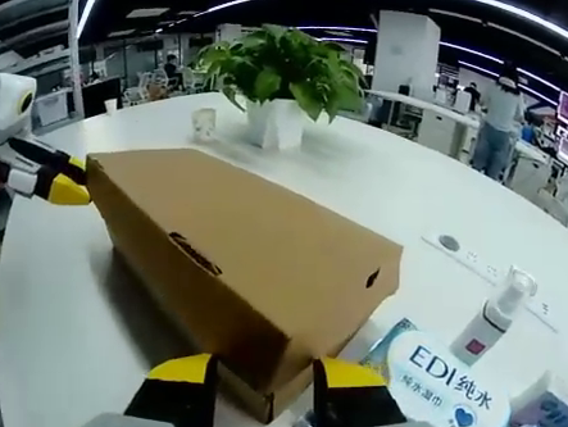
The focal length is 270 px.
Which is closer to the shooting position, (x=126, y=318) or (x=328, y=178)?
(x=126, y=318)

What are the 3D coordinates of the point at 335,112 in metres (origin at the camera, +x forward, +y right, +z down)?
(0.613, 0.125, -0.244)

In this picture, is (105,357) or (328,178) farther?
(328,178)

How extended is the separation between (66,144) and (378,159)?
1.034m

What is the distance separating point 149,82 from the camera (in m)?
4.715

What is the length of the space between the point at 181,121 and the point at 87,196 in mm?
762

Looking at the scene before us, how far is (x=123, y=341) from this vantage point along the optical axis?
196mm

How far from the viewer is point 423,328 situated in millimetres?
239

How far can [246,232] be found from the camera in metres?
0.136

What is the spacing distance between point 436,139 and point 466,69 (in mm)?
3915

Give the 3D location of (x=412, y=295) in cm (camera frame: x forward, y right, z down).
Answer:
(28.0, 15.1, 9.3)

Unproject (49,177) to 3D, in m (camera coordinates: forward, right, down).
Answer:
(0.192, -0.231, -0.041)

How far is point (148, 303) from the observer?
239 millimetres

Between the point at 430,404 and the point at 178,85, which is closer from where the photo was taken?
the point at 430,404

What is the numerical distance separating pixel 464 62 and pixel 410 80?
6.117 feet

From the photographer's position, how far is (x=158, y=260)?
0.127m

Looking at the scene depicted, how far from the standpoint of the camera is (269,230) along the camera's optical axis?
144 mm

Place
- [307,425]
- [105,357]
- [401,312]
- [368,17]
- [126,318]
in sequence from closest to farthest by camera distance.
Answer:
[307,425], [105,357], [126,318], [401,312], [368,17]

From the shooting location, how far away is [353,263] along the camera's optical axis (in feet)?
0.444

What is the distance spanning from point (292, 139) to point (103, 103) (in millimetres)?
2262

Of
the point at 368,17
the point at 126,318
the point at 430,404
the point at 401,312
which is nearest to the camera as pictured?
the point at 430,404

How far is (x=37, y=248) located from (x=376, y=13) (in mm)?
6321

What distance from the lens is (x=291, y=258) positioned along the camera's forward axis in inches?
4.84
